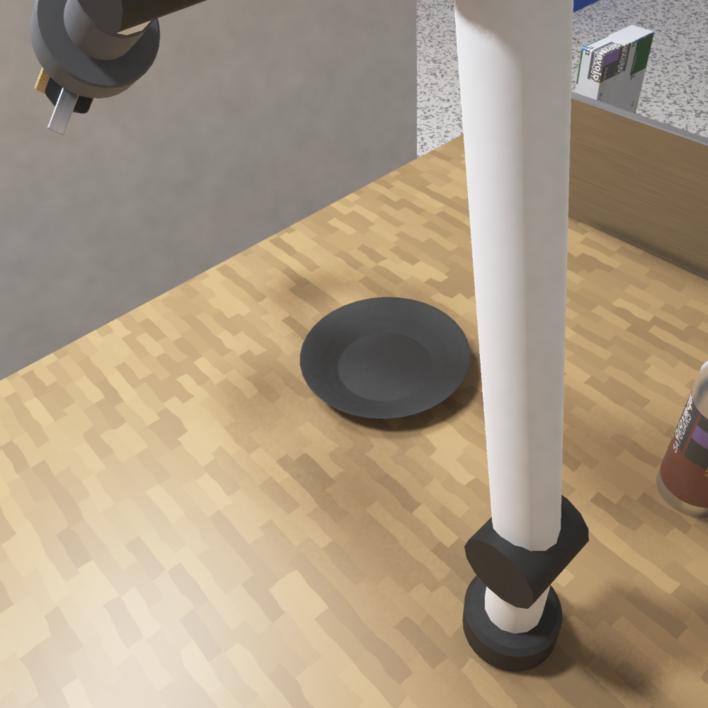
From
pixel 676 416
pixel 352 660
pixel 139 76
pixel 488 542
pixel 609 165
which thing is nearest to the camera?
pixel 488 542

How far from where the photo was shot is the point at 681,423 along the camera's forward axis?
0.551m

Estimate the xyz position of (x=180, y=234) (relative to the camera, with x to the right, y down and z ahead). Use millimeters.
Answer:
(-289, -198, 1164)

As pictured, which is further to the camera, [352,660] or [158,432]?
[158,432]

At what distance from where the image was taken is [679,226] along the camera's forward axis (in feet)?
2.476

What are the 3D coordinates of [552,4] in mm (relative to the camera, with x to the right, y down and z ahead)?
(66, -115, 231)

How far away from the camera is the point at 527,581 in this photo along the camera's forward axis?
1.340 ft

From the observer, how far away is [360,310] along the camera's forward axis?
768 millimetres

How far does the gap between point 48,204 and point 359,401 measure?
0.589 meters

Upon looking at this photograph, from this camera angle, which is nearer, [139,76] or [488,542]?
[488,542]

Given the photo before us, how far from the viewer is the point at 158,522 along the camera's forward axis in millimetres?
615

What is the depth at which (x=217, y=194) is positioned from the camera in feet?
3.848

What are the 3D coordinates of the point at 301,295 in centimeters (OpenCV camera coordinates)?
(-6.2, -6.8, 82.0)

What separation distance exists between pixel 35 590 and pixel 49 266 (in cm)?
59.3

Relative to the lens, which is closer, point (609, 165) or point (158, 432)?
point (158, 432)

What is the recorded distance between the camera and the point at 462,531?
0.590m

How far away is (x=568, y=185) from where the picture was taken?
0.930 feet

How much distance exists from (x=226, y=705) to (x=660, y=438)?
1.429 ft

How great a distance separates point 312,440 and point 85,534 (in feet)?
0.710

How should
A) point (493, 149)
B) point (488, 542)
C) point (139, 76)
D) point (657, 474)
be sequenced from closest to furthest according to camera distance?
point (493, 149) → point (488, 542) → point (139, 76) → point (657, 474)

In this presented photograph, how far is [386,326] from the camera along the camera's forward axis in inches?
30.03

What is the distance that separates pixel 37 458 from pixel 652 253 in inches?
27.91

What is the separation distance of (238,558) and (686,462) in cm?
37.0
